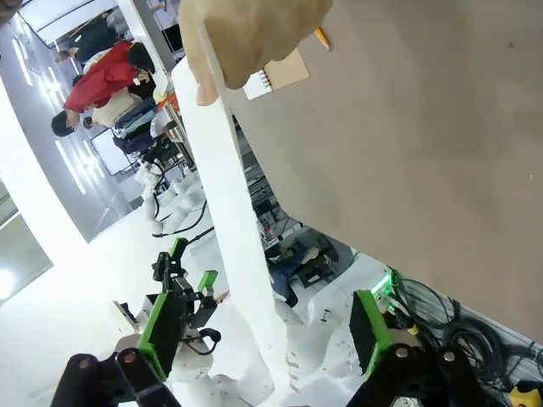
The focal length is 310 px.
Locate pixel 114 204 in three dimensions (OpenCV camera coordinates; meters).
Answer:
(-2.748, 0.002, 4.983)

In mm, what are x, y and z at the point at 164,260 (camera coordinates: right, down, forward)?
(-194, 102, 535)

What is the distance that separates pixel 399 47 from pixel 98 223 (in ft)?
15.084

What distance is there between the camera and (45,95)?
3886 millimetres

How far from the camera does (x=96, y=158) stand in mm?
4996

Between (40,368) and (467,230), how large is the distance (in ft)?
14.704

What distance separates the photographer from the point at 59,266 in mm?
3074

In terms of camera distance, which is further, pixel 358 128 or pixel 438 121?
pixel 358 128

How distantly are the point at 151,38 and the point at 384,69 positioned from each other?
1605 mm

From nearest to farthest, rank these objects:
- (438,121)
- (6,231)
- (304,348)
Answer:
(438,121), (304,348), (6,231)

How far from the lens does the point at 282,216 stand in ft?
10.760

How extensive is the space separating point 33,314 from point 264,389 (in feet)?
11.912

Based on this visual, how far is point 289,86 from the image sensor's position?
498 mm

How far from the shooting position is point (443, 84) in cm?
24.3

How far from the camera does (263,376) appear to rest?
84.5 cm

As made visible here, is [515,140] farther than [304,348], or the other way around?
[304,348]

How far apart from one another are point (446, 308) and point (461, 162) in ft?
1.832

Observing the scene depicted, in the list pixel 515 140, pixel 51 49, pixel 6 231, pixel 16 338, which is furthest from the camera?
pixel 51 49

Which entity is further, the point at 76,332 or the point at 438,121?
the point at 76,332

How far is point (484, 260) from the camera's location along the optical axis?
30.5cm

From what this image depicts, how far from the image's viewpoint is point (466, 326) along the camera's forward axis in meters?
0.596

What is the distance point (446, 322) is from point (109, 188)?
5.512m

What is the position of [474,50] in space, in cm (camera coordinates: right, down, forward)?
(16.4, -12.6, 19.2)
